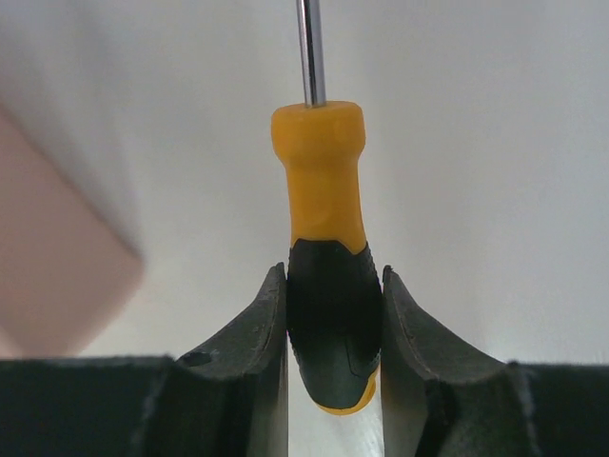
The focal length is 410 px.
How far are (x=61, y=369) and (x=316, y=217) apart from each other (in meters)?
0.085

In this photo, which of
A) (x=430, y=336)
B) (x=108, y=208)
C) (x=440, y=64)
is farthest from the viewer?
(x=108, y=208)

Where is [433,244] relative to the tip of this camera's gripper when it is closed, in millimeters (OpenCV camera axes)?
(83, -5, 150)

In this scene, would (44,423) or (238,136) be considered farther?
(238,136)

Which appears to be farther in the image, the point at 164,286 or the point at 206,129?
the point at 164,286

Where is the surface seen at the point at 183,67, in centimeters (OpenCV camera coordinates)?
(-8.1, -11.0, 28.7)

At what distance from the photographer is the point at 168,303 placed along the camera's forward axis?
34.3cm

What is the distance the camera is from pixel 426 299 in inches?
12.33

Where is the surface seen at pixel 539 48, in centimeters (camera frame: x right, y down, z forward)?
(15.3, -11.7, 25.1)

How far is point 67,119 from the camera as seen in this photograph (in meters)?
0.309

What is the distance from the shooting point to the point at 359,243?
12.1 centimetres

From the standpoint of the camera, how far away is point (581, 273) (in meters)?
0.290

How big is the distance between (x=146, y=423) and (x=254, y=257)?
0.286 m

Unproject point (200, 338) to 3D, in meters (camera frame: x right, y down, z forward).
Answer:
(-0.085, 0.091, 0.349)

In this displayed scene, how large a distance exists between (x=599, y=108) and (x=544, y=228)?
8.9 cm

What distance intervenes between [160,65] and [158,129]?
4.4 cm

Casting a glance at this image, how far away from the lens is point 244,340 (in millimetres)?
85

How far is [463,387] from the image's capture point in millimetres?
44

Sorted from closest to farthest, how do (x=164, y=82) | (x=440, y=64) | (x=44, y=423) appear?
(x=44, y=423) < (x=440, y=64) < (x=164, y=82)

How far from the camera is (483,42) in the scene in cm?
25.5

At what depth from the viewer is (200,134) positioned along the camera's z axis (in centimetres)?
29.9

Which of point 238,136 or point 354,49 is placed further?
point 238,136

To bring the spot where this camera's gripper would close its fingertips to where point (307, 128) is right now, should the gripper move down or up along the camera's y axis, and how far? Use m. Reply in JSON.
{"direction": "up", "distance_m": 0.043}

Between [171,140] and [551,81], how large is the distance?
10.40 inches

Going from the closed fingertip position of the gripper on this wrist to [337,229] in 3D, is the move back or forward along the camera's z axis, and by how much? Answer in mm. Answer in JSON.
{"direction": "back", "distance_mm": 31}

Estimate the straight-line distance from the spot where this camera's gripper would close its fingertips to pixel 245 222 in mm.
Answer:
175

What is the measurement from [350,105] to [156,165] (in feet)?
0.752
